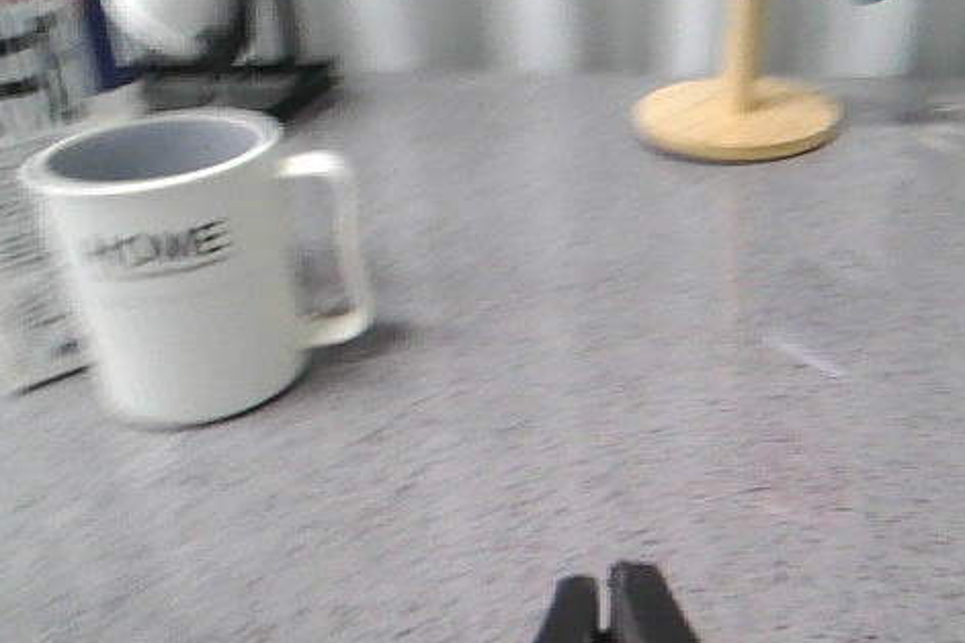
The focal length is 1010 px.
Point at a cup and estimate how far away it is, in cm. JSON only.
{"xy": [177, 267], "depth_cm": 34.6}
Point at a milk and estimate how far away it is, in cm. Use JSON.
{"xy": [7, 175], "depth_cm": 37.5}
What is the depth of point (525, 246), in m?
0.509
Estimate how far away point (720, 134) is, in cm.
60.9
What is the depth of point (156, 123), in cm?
39.0
